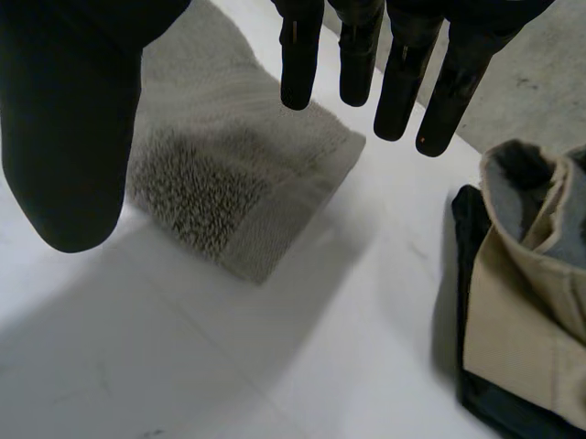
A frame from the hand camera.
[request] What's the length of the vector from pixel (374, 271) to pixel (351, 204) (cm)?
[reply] 5.5
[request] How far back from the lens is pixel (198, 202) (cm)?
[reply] 17.4
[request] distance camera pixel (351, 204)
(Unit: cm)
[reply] 24.8
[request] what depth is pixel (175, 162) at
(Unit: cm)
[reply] 18.1
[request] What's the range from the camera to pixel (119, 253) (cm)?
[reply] 13.9
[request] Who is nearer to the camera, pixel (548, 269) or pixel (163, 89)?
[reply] pixel (548, 269)
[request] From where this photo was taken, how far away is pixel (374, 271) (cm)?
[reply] 21.1
